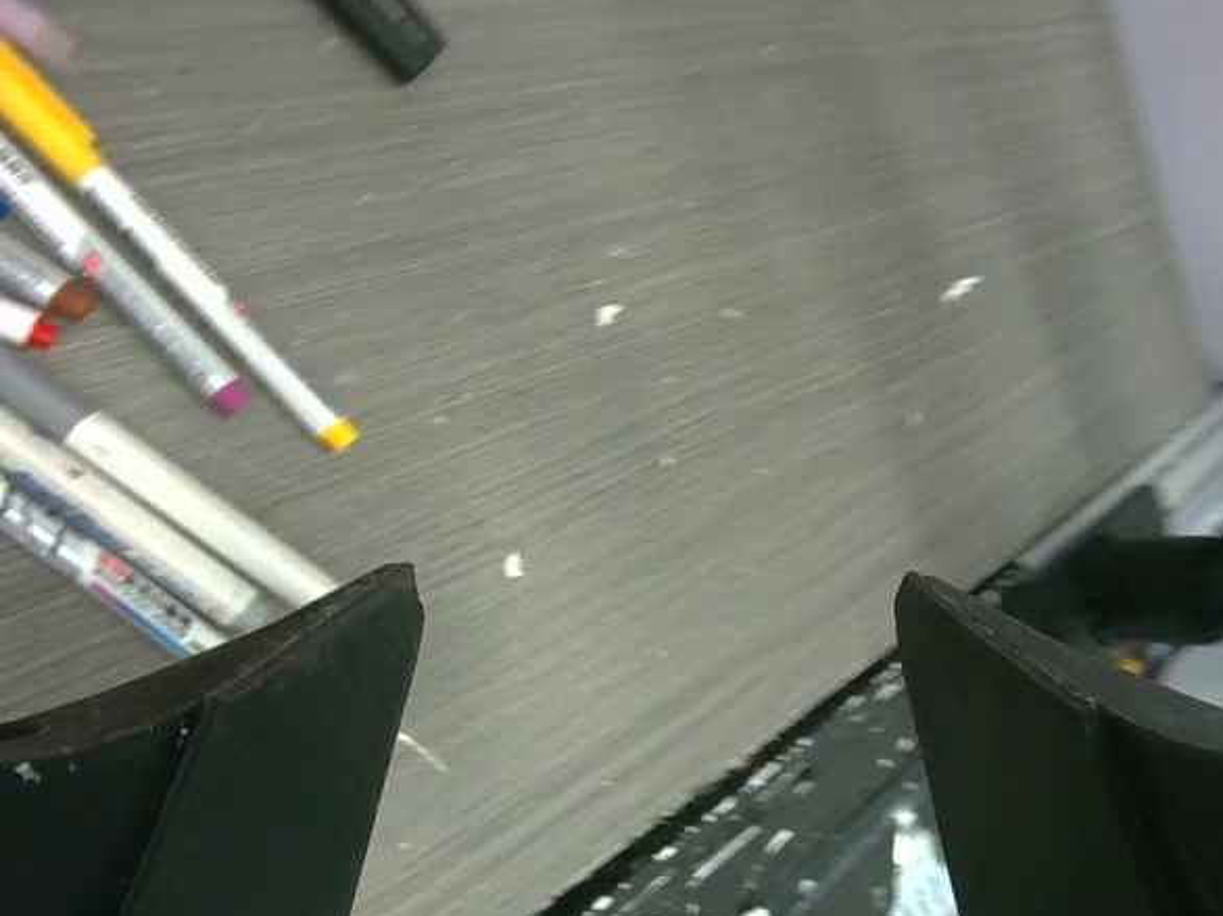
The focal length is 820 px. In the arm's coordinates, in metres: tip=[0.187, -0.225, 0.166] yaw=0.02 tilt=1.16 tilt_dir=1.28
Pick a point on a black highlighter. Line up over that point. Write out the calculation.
Black highlighter: pixel (391, 28)
Going straight down, the gripper lands at: (400, 609)
Offset right in the picture ≈ -0.023 m
Offset up in the picture ≈ 0.192 m
Picture right, in the arm's axes = (cos(yaw), sin(yaw)) = (cos(0.02), sin(0.02)) = (1.000, 0.020)
Picture up, in the arm's axes = (-sin(yaw), cos(yaw)) = (-0.020, 1.000)
Move = offset right × picture right + offset up × picture up = -0.023 × (1.000, 0.020) + 0.192 × (-0.020, 1.000) = (-0.027, 0.192) m
Target = tip + move = (0.187, -0.225) + (-0.027, 0.192) = (0.160, -0.033) m
Distance to move = √((-0.027)² + 0.192²) = 0.194 m
Already lined up (within 0.02 m)? 0.194 ≥ 0.02, so no
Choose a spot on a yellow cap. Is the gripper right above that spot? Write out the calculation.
Yellow cap: pixel (341, 435)
Going straight down, the gripper lands at: (400, 609)
Offset right in the picture ≈ -0.025 m
Offset up in the picture ≈ 0.053 m
Picture right, in the arm's axes = (cos(yaw), sin(yaw)) = (cos(0.02), sin(0.02)) = (1.000, 0.020)
Picture up, in the arm's axes = (-sin(yaw), cos(yaw)) = (-0.020, 1.000)
Move = offset right × picture right + offset up × picture up = -0.025 × (1.000, 0.020) + 0.053 × (-0.020, 1.000) = (-0.026, 0.052) m
Target = tip + move = (0.187, -0.225) + (-0.026, 0.052) = (0.161, -0.173) m
Distance to move = √((-0.026)² + 0.052²) = 0.058 m
Lined up (within 0.02 m)? 0.058 ≥ 0.02, so no
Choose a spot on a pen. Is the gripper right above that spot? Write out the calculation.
Pen: pixel (34, 111)
Going straight down, the gripper lands at: (400, 609)
Offset right in the picture ≈ -0.110 m
Offset up in the picture ≈ 0.127 m
Picture right, in the arm's axes = (cos(yaw), sin(yaw)) = (cos(0.02), sin(0.02)) = (1.000, 0.020)
Picture up, in the arm's axes = (-sin(yaw), cos(yaw)) = (-0.020, 1.000)
Move = offset right × picture right + offset up × picture up = -0.110 × (1.000, 0.020) + 0.127 × (-0.020, 1.000) = (-0.113, 0.125) m
Target = tip + move = (0.187, -0.225) + (-0.113, 0.125) = (0.074, -0.100) m
Distance to move = √((-0.113)² + 0.125²) = 0.169 m
Lined up (within 0.02 m)? 0.169 ≥ 0.02, so no
